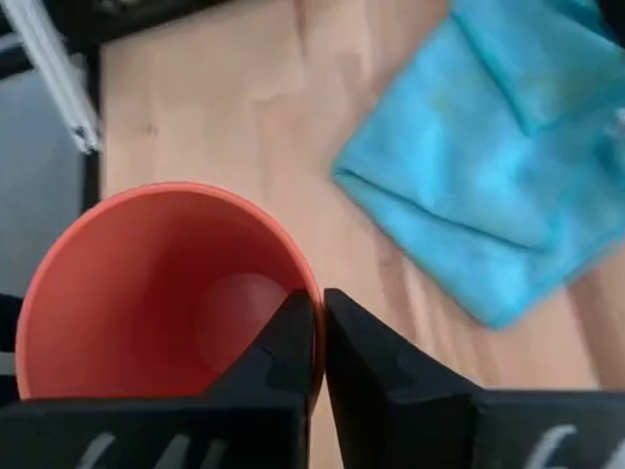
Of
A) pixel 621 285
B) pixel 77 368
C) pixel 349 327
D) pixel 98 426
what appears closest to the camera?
pixel 98 426

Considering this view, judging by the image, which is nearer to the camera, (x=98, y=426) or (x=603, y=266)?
(x=98, y=426)

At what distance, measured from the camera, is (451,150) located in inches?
10.99

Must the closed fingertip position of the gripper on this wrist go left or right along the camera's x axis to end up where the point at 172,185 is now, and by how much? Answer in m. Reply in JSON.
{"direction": "left", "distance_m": 0.036}

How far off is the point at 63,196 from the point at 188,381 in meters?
1.517

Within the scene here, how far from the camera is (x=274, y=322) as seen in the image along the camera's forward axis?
0.273ft

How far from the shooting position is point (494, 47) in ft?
0.932

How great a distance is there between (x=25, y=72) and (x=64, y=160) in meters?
1.222

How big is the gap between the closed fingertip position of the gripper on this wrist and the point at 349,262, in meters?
0.178

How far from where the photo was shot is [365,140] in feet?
0.951

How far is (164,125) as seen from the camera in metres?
0.348

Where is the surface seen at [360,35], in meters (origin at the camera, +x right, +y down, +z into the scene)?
(0.036, -0.154, 0.331)

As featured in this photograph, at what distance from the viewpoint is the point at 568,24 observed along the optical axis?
10.70 inches

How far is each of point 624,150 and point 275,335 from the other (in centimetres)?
26.4

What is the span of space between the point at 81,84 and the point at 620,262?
43.7 centimetres

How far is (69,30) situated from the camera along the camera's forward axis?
363mm

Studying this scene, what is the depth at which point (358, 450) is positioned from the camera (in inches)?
2.87

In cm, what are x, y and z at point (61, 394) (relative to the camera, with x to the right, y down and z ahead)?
(-6.2, 3.9, 9.8)

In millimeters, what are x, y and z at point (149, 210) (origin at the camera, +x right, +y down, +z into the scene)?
(-43, -6, 107)

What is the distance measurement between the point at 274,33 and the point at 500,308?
0.887ft

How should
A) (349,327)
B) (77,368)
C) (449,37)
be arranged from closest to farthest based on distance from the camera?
1. (349,327)
2. (77,368)
3. (449,37)

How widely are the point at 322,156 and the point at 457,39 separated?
12.0cm

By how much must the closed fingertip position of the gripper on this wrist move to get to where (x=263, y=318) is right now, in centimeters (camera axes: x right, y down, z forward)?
(-2.0, 1.2, 4.6)

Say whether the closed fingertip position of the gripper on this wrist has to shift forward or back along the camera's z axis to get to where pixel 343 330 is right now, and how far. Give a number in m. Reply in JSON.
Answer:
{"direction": "back", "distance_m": 0.028}

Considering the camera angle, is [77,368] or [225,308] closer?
[77,368]

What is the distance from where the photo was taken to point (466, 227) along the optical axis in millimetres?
268

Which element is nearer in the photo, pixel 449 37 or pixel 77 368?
pixel 77 368
